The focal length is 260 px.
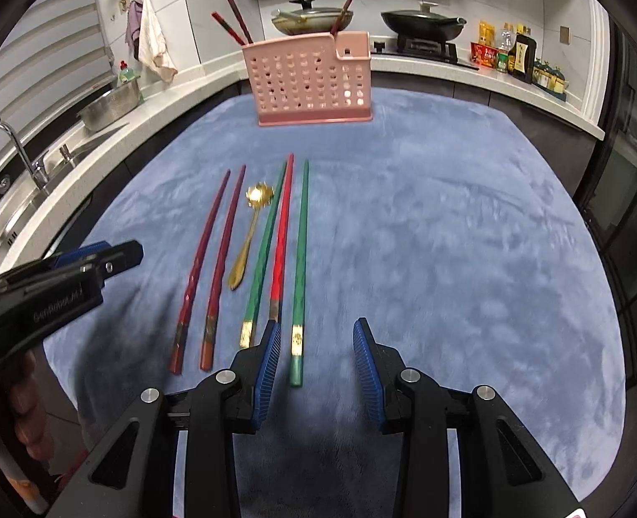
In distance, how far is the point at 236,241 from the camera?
0.222m

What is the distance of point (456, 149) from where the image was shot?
0.291 meters

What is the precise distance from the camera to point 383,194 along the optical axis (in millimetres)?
240

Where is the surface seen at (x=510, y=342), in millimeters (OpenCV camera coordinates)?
(135, 57, 137)

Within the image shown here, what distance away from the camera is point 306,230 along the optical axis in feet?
0.720

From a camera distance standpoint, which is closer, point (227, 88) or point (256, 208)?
point (256, 208)

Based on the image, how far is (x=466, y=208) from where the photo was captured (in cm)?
21.9

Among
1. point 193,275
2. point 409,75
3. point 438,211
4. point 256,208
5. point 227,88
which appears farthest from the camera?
point 227,88

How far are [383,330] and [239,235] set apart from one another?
148 millimetres

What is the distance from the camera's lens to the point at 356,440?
11.8 cm

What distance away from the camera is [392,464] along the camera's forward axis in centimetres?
10.6

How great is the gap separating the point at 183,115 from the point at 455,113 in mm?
603

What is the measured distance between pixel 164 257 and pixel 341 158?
0.223 meters

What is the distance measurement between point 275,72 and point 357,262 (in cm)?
30.7

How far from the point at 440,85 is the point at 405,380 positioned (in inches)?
31.68

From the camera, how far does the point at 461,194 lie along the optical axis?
0.233 meters

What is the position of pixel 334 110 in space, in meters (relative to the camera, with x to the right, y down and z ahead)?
(0.024, -0.225, 0.345)

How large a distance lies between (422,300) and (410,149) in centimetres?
21.4

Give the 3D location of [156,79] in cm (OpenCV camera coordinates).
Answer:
(-63.0, -70.8, 67.3)

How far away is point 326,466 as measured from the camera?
0.361 ft

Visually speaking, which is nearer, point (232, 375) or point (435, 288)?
point (232, 375)

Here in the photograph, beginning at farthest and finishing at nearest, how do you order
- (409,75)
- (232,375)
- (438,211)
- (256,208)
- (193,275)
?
(409,75) → (256,208) → (438,211) → (193,275) → (232,375)

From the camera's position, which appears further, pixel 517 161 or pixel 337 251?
pixel 517 161
